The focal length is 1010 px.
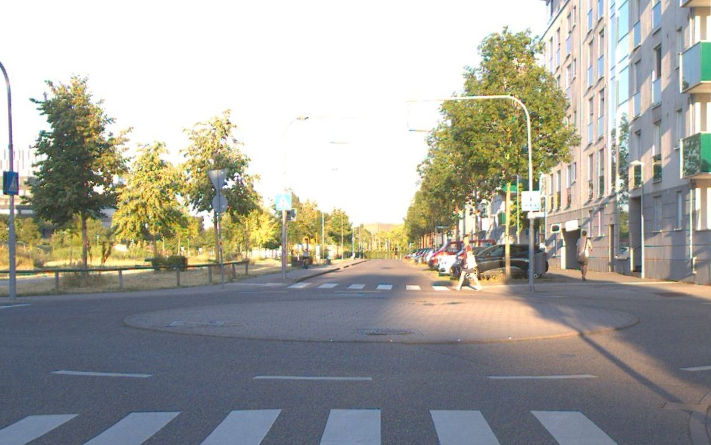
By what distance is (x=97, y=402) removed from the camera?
11.2 meters

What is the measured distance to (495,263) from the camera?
141 ft

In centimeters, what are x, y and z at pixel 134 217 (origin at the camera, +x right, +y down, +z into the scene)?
(-1133, -22, 5291)

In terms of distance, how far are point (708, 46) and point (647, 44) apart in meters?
9.15

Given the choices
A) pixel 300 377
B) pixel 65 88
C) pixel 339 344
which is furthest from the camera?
pixel 65 88

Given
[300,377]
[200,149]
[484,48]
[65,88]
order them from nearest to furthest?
1. [300,377]
2. [65,88]
3. [484,48]
4. [200,149]

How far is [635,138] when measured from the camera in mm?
43311

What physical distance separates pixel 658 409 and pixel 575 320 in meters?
10.4

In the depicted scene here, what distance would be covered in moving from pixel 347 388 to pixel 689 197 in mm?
26304

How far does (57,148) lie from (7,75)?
22.8ft

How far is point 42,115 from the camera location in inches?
1340

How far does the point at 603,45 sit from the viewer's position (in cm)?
5085

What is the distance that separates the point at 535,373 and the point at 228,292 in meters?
19.8

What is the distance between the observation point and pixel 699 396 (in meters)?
10.9

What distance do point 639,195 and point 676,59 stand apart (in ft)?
24.7

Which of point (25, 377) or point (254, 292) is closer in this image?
point (25, 377)

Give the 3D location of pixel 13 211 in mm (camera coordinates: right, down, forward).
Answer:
(-9175, -261, 27907)

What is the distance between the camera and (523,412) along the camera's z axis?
9.93 m

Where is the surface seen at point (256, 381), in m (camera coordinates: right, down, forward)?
(-1.21, 1.84, 12.40)

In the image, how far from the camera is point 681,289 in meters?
30.9

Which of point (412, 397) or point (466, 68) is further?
point (466, 68)

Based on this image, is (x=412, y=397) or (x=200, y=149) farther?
(x=200, y=149)

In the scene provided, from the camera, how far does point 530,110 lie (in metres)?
37.5
